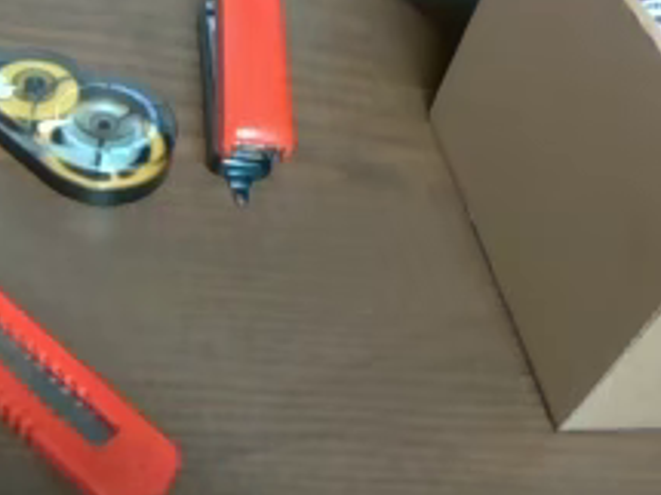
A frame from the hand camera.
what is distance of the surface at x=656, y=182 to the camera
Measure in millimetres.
250
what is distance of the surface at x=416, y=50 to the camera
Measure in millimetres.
407
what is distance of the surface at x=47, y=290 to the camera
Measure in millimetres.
277
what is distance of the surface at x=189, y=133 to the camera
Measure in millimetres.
337
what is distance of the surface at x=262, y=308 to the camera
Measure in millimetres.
296
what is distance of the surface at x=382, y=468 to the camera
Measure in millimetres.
273
